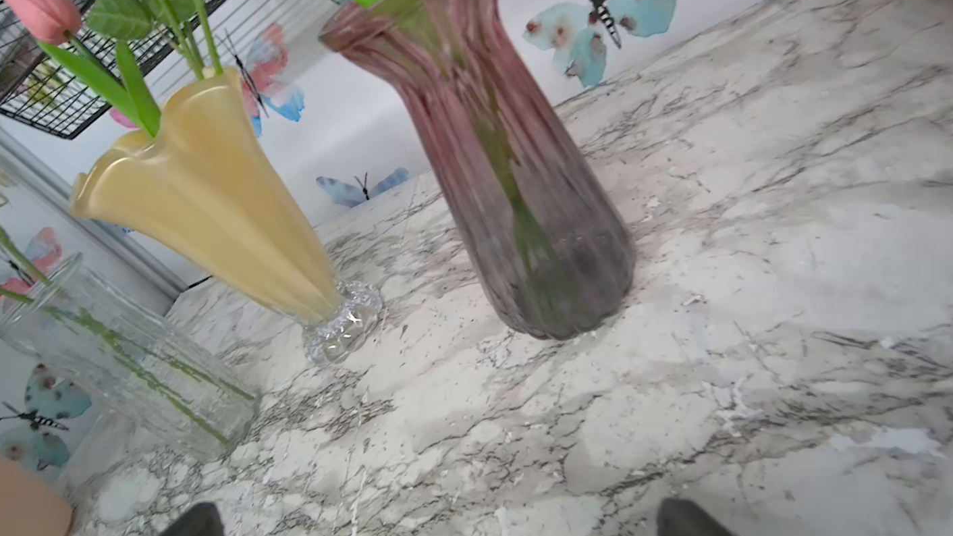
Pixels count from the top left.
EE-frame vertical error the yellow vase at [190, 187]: up 0.1 inches
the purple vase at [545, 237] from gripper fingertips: 7.2 inches
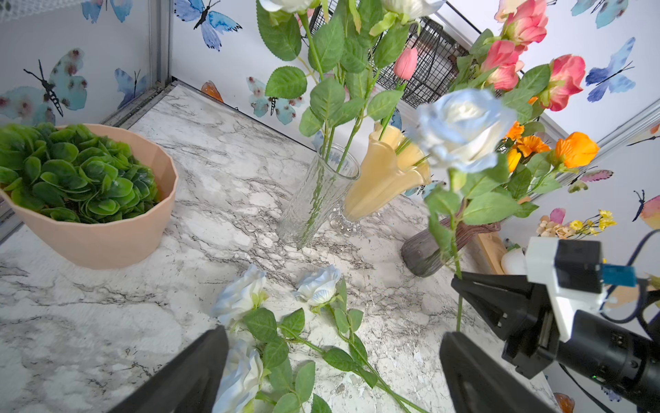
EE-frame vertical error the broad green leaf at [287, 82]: up 3.6 inches
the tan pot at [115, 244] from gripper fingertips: 11.4 inches
